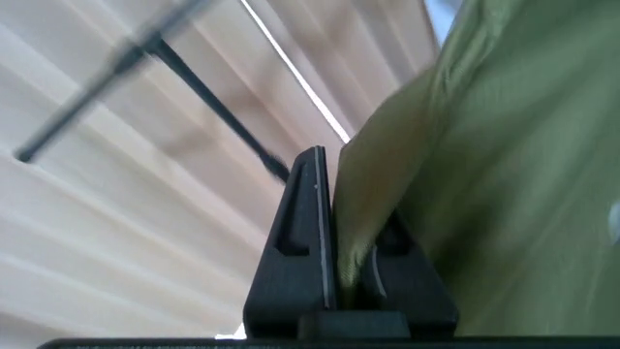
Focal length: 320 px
Input: Check whether the distance from the camera to the spot at pixel (18, 256) is below 60 centimetres.
Output: no
Input: Work out how far the spot at pixel (310, 110) is from the camera's viewpoint.
Output: 80.8 centimetres
Input: Range to the spot at pixel (224, 48)?
Output: 67.3 centimetres
Input: Taking the spot at pixel (266, 53) as the closer one, how much farther is the spot at pixel (105, 204)?
Output: 14.1 centimetres
Input: What is the distance between the camera and the spot at pixel (119, 110)?
Output: 71.0 centimetres
Input: Quick one: depth of the spot at pixel (78, 296)?
Output: 100.6 centimetres
Input: How far is the spot at pixel (119, 110) to the spot at pixel (78, 296)?
Output: 69.1 centimetres
